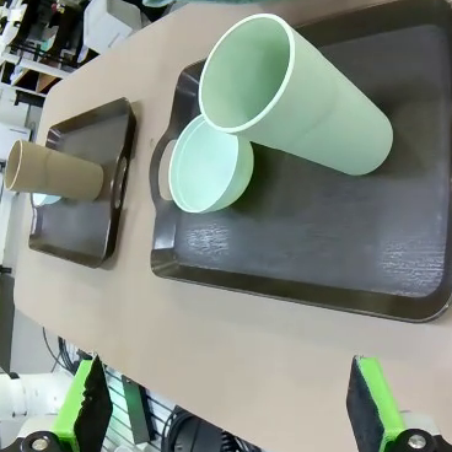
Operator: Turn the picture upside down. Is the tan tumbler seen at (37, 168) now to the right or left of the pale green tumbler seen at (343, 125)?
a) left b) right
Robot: b
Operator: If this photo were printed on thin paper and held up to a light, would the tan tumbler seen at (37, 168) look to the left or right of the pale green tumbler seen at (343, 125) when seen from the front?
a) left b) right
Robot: a
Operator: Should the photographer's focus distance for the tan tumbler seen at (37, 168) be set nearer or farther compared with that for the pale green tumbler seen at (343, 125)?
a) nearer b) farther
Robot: b
